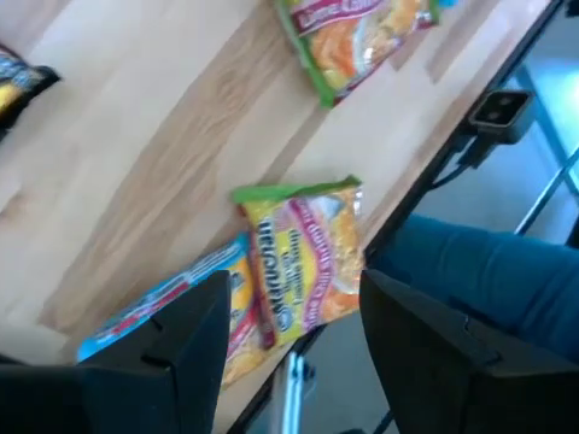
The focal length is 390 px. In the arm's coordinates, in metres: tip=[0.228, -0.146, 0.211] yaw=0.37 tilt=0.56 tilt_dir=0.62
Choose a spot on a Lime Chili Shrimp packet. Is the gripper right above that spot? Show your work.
Lime Chili Shrimp packet: at (345, 31)
Going straight down, the gripper lands at: (126, 195)
Error right in the picture: about 0.153 m
Error up in the picture: about 0.116 m
Picture right, in the arm's axes = (cos(yaw), sin(yaw)) = (cos(0.37), sin(0.37)) = (0.932, 0.362)
Picture up, in the arm's axes = (-sin(yaw), cos(yaw)) = (-0.362, 0.932)
Move = error right * picture right + error up * picture up = 0.153 * (0.932, 0.362) + 0.116 * (-0.362, 0.932) = (0.101, 0.163) m
Target = tip + move = (0.228, -0.146) + (0.101, 0.163) = (0.329, 0.017) m
Distance to move = sqrt(0.101^2 + 0.163^2) = 0.192 m
Lined up (within 0.02 m)? 0.192 >= 0.02, so no
